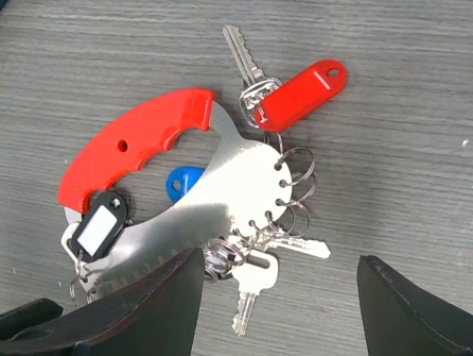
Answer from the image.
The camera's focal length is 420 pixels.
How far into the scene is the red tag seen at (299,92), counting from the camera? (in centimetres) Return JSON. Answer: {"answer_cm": 19.3}
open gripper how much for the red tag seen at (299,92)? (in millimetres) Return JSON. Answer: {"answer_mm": 18}
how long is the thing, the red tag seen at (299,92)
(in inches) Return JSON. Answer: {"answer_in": 1.9}
